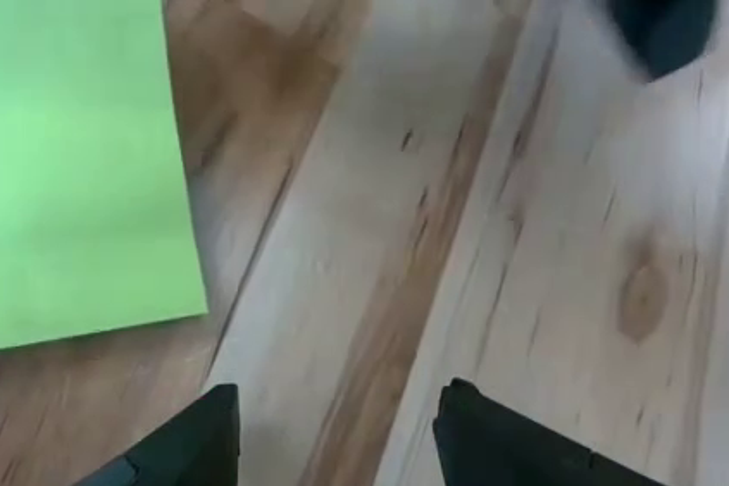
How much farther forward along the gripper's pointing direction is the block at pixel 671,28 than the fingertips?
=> 0.032 m
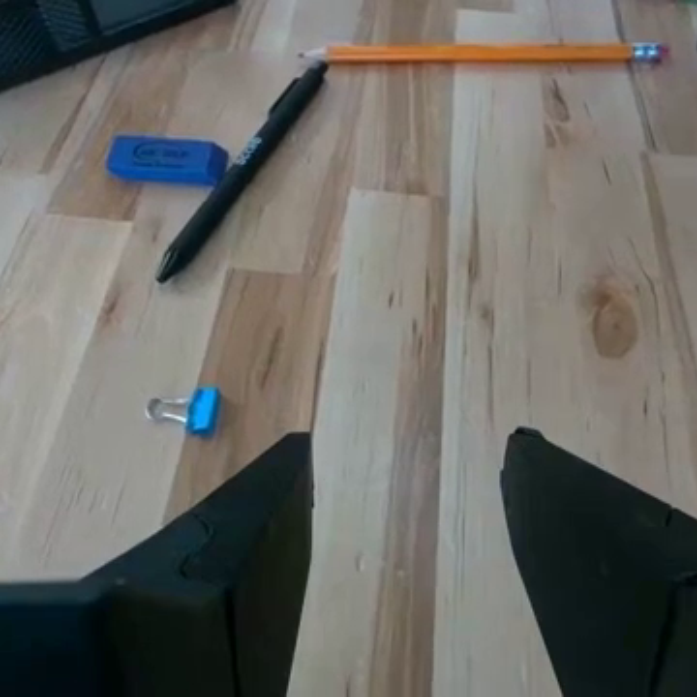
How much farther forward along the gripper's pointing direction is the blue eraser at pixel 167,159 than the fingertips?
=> 0.180 m
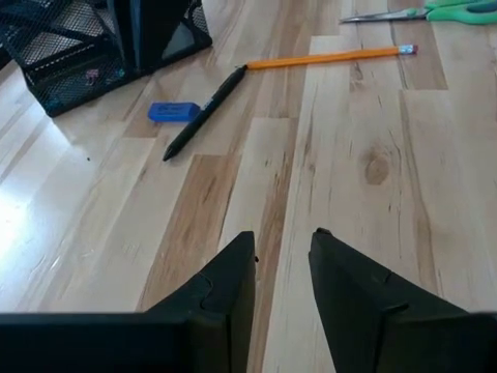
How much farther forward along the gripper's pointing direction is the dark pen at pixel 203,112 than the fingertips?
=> 0.225 m
